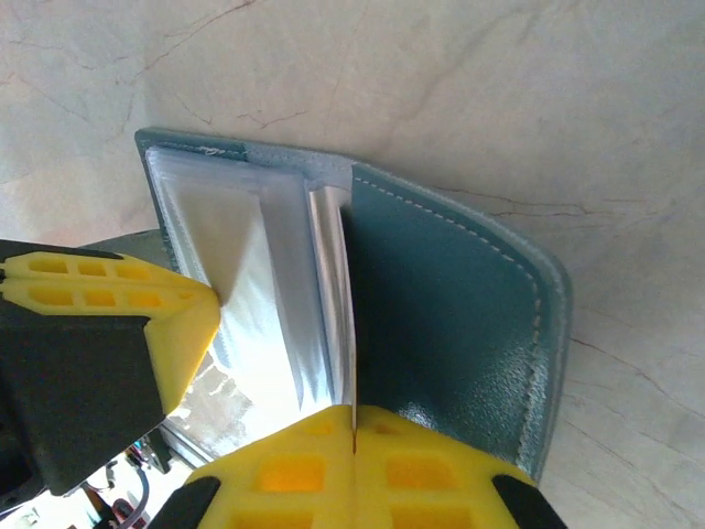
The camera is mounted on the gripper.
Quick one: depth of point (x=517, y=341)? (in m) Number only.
0.094
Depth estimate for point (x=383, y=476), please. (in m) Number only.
0.065
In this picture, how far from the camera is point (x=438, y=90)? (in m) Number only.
0.086
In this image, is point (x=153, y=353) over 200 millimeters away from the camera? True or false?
false
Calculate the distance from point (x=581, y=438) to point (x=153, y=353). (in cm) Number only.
11.4
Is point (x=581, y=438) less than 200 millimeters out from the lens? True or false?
true
